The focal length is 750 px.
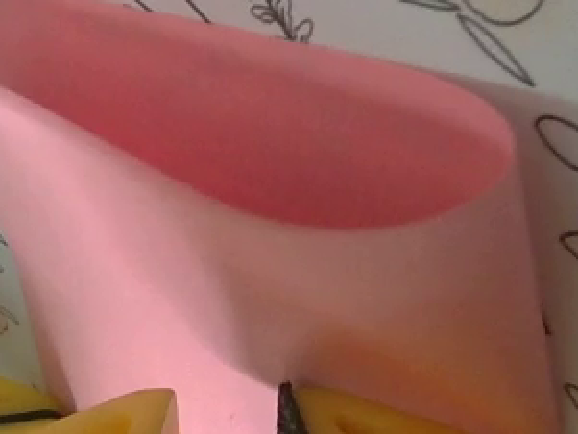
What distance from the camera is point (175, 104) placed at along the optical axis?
87mm

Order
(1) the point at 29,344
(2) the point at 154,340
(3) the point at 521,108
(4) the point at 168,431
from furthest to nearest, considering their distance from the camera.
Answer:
1. (1) the point at 29,344
2. (2) the point at 154,340
3. (4) the point at 168,431
4. (3) the point at 521,108

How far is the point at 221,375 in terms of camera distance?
104 millimetres

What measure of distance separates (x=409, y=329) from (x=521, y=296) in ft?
0.04

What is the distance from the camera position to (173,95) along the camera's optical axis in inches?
3.38

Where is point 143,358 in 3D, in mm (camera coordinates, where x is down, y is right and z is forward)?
(22, -23, 117)

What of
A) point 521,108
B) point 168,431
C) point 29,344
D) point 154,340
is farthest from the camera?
point 29,344

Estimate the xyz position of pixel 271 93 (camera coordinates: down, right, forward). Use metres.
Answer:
(-0.013, -0.002, 0.076)

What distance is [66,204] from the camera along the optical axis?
0.368 ft

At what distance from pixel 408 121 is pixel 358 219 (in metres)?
0.01

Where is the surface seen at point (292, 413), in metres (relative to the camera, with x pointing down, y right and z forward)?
(0.022, 0.000, 0.086)

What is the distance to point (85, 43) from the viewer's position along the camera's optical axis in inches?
3.64

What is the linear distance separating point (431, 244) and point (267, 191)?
0.80 inches

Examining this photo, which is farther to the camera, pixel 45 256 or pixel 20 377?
pixel 20 377

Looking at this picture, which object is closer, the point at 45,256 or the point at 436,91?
the point at 436,91

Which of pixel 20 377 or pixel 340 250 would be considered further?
pixel 20 377

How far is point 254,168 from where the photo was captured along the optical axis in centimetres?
8.3

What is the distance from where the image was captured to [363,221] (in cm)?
7.6

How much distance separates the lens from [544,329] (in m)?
0.07

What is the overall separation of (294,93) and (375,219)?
0.01 m

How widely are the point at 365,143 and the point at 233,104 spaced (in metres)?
0.02

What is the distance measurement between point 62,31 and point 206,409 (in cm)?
5.7

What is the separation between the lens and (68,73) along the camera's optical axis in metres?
0.10
